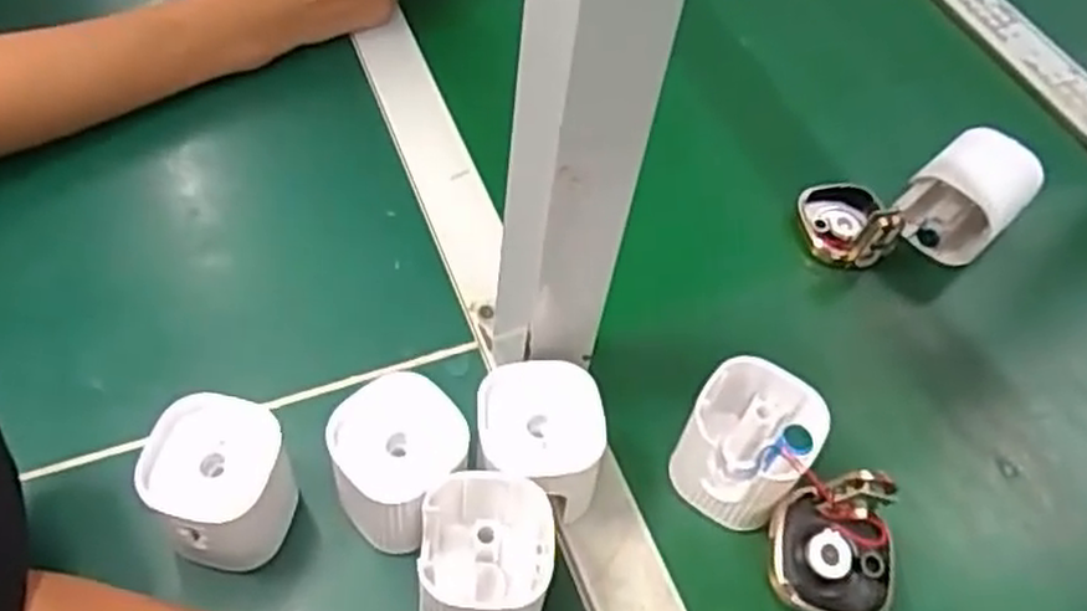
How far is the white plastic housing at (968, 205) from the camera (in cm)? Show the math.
Edge pixels: (1017, 140), (915, 248)
True size ~ 8.8 cm
Size in pixels = sqrt((1017 - 915)**2 + (248 - 140)**2) = 149 px
Focal length ~ 920 px
Depth = focal length * true size / size in pixels = 920 * 8.8 / 149 = 54.3 cm
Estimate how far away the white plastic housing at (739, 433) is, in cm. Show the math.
Edge pixels: (793, 374), (703, 515)
True size ~ 7.9 cm
Size in pixels = sqrt((793 - 703)**2 + (515 - 374)**2) = 167 px
Depth = focal length * true size / size in pixels = 920 * 7.9 / 167 = 43.5 cm
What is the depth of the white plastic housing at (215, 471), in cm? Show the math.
Edge pixels: (215, 393), (215, 569)
True size ~ 7.8 cm
Size in pixels = 569 - 393 = 176 px
Depth = focal length * true size / size in pixels = 920 * 7.8 / 176 = 40.8 cm
